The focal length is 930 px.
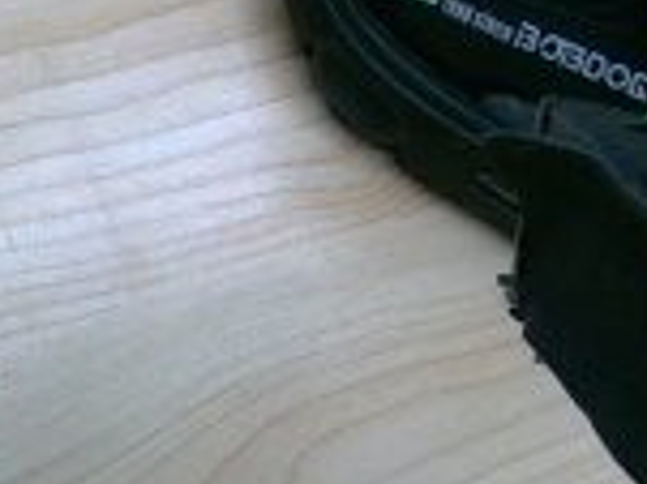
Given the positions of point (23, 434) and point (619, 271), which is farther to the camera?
point (23, 434)

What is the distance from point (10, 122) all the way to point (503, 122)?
105mm

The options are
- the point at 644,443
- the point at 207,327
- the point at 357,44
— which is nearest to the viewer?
the point at 644,443

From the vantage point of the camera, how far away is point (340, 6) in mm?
207

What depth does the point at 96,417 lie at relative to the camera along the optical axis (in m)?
0.17

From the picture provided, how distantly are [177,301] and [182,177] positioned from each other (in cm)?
3.0

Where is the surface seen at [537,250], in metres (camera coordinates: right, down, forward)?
(0.023, 0.001, 0.107)

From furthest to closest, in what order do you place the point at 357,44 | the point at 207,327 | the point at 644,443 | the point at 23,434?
1. the point at 357,44
2. the point at 207,327
3. the point at 23,434
4. the point at 644,443

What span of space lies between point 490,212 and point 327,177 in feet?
0.12

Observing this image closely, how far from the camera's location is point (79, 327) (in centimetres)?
17.7

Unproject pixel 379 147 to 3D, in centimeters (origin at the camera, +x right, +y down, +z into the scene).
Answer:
(1.2, -2.2, 22.2)

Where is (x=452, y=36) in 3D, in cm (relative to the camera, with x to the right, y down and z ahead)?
(2.6, -4.3, 19.7)

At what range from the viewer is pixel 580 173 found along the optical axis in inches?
3.86

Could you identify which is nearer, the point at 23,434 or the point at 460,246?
the point at 23,434

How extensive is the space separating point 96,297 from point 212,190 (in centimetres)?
3.7

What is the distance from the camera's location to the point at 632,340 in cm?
9.1

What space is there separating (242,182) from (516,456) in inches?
3.10

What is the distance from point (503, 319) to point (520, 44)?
5.9 cm

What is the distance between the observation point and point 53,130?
0.20m

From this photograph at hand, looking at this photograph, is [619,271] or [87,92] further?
[87,92]

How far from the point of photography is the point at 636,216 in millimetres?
90

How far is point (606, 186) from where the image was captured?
9.4cm

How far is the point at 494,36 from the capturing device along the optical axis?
19.1cm
